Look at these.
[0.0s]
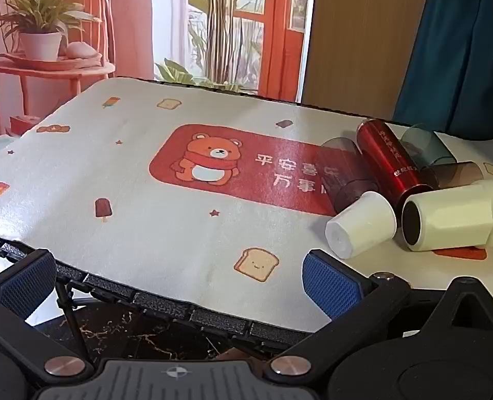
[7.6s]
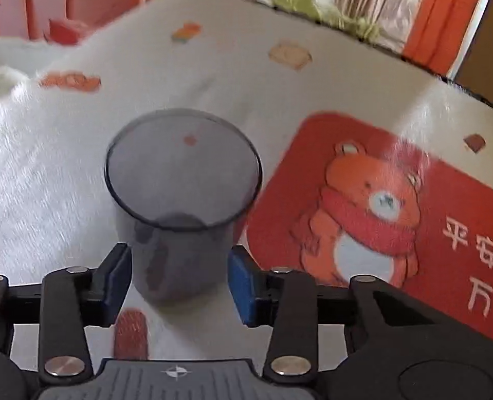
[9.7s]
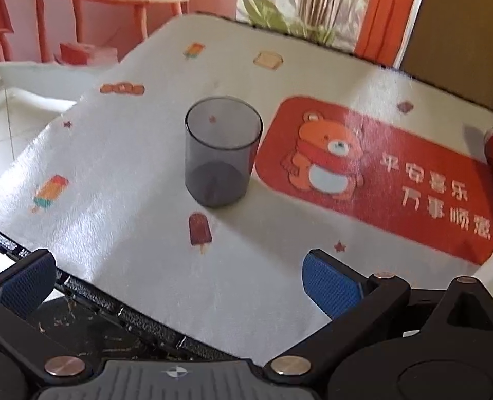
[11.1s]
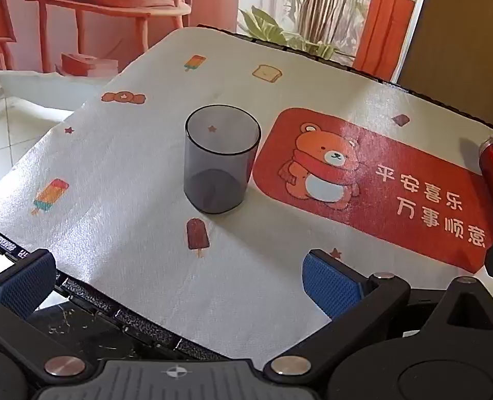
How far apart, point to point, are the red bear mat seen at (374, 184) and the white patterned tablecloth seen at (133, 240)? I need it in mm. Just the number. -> 294
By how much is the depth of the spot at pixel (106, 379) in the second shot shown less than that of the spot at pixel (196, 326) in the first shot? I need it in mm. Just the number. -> 306
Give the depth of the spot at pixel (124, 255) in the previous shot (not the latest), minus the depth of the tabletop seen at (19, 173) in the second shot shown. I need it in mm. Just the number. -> 92
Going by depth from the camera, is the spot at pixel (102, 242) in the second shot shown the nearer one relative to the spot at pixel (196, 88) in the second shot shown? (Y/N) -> Y
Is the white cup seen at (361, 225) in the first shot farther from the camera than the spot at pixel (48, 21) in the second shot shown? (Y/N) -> N
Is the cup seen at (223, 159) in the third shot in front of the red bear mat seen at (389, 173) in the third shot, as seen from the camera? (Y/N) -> Y
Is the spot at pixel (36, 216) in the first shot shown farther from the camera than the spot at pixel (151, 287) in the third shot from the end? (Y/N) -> Y
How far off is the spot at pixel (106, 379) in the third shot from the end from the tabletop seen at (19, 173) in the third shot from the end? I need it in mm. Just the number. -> 252
